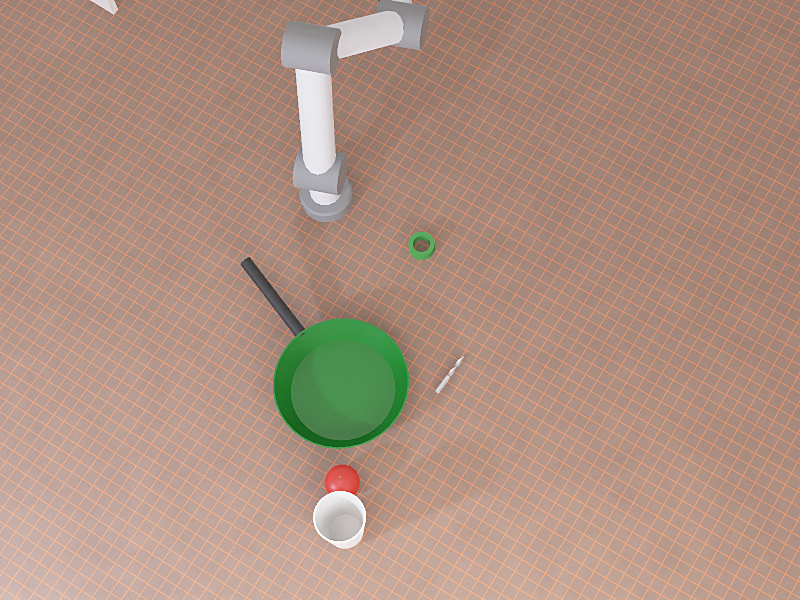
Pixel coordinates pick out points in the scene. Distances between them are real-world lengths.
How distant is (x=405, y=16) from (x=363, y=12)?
0.418 m

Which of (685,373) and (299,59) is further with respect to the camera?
(685,373)

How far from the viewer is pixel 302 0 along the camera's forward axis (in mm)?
3014

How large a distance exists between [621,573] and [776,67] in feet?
3.327

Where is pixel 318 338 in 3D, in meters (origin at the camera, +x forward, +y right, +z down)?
(2.738, -0.146, 0.069)

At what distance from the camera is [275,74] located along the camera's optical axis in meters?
2.958

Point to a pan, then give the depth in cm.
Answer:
[335, 377], 272.5 cm

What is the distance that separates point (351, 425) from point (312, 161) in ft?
1.535

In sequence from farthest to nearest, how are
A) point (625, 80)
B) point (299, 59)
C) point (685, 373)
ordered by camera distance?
point (625, 80), point (685, 373), point (299, 59)

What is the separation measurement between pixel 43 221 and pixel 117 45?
391 millimetres

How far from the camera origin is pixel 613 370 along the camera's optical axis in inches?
106.41

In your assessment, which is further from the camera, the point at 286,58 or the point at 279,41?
the point at 279,41

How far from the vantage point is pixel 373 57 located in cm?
295.9

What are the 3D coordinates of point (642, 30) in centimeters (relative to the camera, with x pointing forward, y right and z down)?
(294.4, 46.6, -51.8)

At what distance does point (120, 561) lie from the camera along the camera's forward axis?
8.642ft

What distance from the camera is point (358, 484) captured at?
2620 mm

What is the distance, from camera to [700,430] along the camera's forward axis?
104.51 inches

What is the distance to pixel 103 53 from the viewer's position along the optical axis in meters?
2.999
